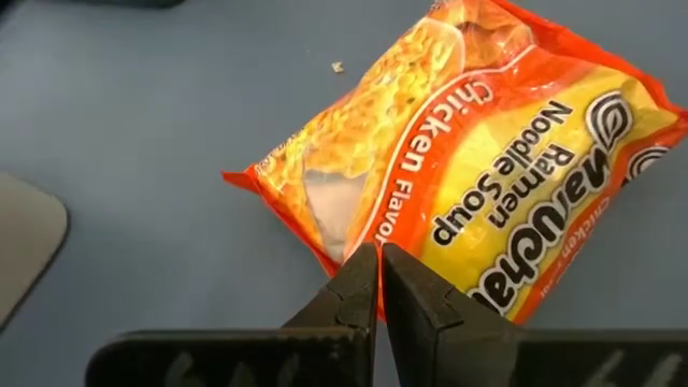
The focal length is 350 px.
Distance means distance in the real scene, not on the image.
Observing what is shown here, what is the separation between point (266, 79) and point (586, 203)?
17.0 cm

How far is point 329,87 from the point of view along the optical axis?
0.626 ft

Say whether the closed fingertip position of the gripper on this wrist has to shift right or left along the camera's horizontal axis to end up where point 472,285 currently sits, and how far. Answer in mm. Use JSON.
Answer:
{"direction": "right", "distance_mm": 29}

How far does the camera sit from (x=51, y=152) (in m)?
0.213

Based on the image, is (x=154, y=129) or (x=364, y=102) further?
(x=154, y=129)

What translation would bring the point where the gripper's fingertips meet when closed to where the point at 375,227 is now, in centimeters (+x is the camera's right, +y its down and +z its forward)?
(-0.1, -0.9, 0.8)

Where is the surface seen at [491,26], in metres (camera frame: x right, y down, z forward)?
(0.057, -0.067, 0.135)

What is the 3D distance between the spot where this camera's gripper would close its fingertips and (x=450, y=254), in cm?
2.3

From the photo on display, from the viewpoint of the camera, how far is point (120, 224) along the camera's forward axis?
0.181m

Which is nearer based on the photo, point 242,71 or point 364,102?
point 364,102

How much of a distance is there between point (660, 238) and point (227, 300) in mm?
176

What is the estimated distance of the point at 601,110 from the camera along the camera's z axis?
0.387 ft

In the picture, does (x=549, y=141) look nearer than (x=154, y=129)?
Yes

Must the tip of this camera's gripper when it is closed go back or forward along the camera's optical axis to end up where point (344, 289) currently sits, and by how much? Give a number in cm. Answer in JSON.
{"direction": "back", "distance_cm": 3.6}

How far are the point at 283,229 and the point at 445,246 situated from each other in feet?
0.262

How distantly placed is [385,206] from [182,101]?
157 mm

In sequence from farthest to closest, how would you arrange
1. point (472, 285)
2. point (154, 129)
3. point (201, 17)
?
1. point (201, 17)
2. point (154, 129)
3. point (472, 285)

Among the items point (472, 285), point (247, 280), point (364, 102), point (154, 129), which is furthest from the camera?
point (154, 129)

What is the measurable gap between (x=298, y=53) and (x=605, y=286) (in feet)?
0.621

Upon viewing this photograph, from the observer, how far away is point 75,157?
207mm

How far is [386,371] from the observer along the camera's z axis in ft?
0.429

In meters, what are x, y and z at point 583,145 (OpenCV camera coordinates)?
(0.078, -0.017, 0.115)

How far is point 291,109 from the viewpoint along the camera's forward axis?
19.0cm

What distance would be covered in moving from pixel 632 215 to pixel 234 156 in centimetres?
18.1

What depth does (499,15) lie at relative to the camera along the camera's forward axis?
137 millimetres

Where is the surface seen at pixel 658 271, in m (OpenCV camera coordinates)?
(0.115, 0.027, 0.127)

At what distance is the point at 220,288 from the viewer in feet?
0.514
